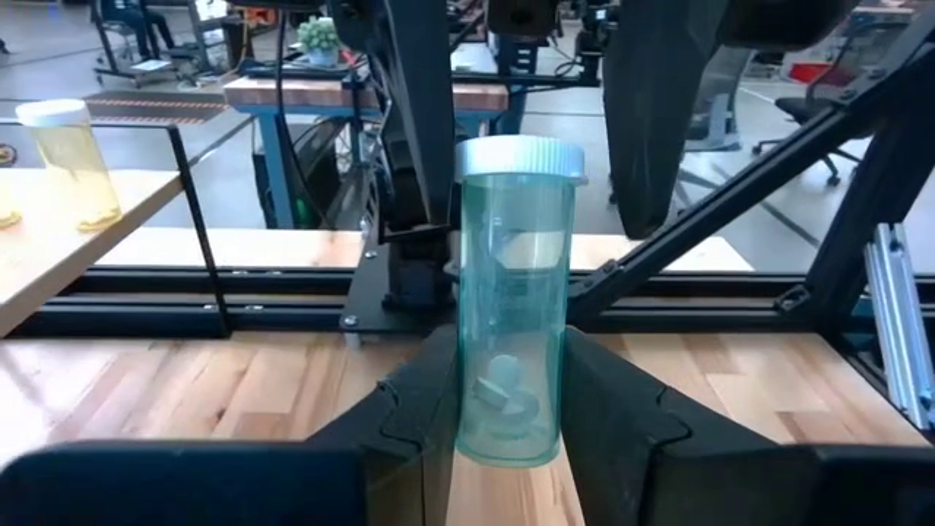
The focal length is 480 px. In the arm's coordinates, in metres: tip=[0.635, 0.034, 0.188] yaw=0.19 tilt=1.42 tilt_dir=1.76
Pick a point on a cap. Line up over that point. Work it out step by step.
Cap: at (498, 154)
Going straight down, the gripper lands at: (514, 349)
Gap right in the image ≈ -0.005 m
Gap up in the image ≈ 0.002 m
Image right, in the arm's axes = (cos(yaw), sin(yaw)) = (cos(0.19), sin(0.19)) = (0.982, 0.189)
Image up, in the arm's axes = (-sin(yaw), cos(yaw)) = (-0.189, 0.982)
Move = gap right * image right + gap up * image up = -0.005 * (0.982, 0.189) + 0.002 * (-0.189, 0.982) = (-0.005, 0.001) m
Goal = tip + move = (0.635, 0.034) + (-0.005, 0.001) = (0.630, 0.035) m
Distance to move = sqrt((-0.005)^2 + 0.001^2) = 0.005 m
Lined up before moving (within 0.02 m)? 0.005 < 0.02, so yes
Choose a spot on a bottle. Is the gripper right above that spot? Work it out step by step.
Bottle: at (56, 119)
Going straight down, the gripper lands at: (514, 349)
Gap right in the image ≈ -0.215 m
Gap up in the image ≈ 0.151 m
Image right, in the arm's axes = (cos(yaw), sin(yaw)) = (cos(0.19), sin(0.19)) = (0.982, 0.189)
Image up, in the arm's axes = (-sin(yaw), cos(yaw)) = (-0.189, 0.982)
Move = gap right * image right + gap up * image up = -0.215 * (0.982, 0.189) + 0.151 * (-0.189, 0.982) = (-0.240, 0.108) m
Goal = tip + move = (0.635, 0.034) + (-0.240, 0.108) = (0.395, 0.142) m
Distance to move = sqrt((-0.240)^2 + 0.108^2) = 0.263 m
Lined up (within 0.02 m)? 0.263 >= 0.02, so no
